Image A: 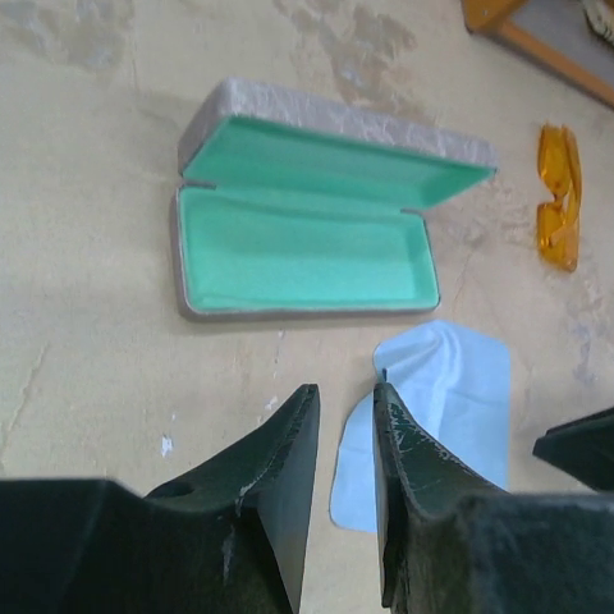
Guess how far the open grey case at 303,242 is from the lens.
28.5 cm.
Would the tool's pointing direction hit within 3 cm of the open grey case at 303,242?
No.
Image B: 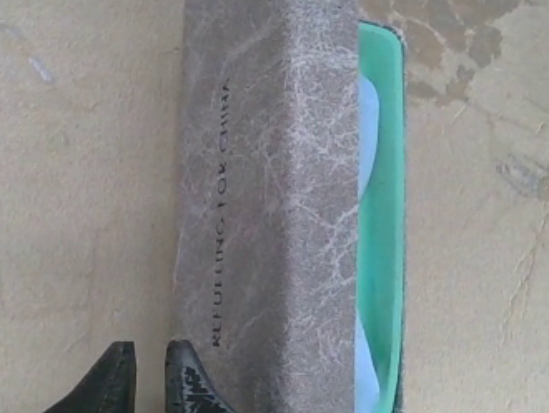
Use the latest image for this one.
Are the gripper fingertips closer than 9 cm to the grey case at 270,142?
Yes.
